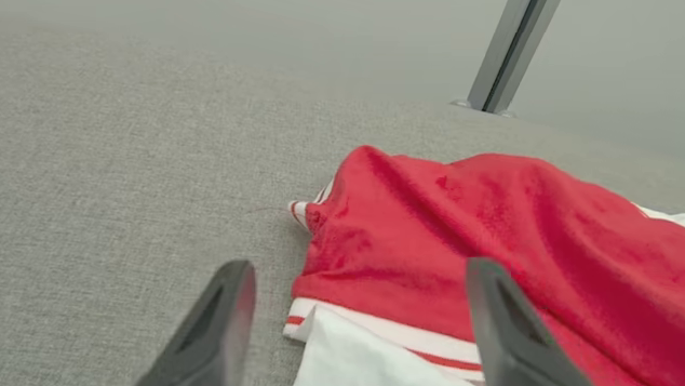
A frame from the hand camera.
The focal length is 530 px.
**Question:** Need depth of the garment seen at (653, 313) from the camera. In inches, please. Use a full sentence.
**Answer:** From the viewpoint of this photo, the garment seen at (653, 313) is 8.3 inches away.

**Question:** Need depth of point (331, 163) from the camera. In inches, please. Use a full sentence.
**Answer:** From the viewpoint of this photo, point (331, 163) is 12.5 inches away.

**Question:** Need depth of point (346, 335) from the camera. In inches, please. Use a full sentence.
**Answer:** From the viewpoint of this photo, point (346, 335) is 7.5 inches away.

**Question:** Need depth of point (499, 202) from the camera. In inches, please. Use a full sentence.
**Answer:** From the viewpoint of this photo, point (499, 202) is 10.2 inches away.

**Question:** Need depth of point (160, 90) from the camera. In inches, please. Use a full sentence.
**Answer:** From the viewpoint of this photo, point (160, 90) is 14.0 inches away.

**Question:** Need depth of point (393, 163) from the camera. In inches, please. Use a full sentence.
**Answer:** From the viewpoint of this photo, point (393, 163) is 10.6 inches away.

